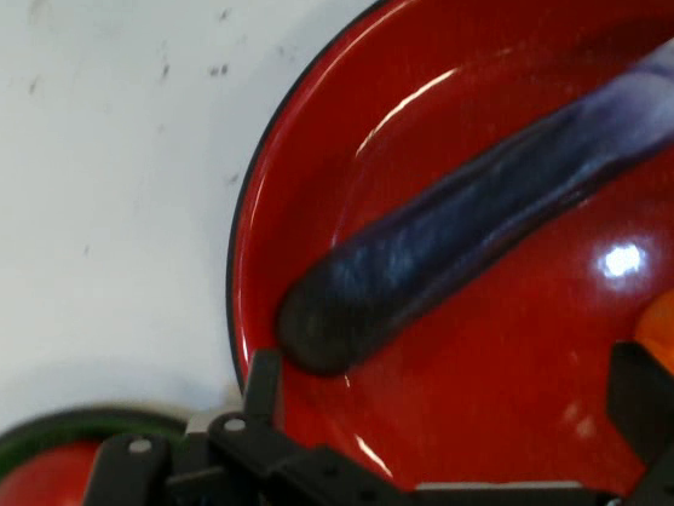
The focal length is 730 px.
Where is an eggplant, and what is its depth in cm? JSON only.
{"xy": [415, 257], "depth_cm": 25.1}
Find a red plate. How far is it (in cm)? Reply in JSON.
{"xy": [488, 391], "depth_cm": 28.4}
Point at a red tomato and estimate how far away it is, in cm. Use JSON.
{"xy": [38, 496], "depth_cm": 27.0}
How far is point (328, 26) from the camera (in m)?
0.314
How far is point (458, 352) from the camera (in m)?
0.288
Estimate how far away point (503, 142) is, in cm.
25.7
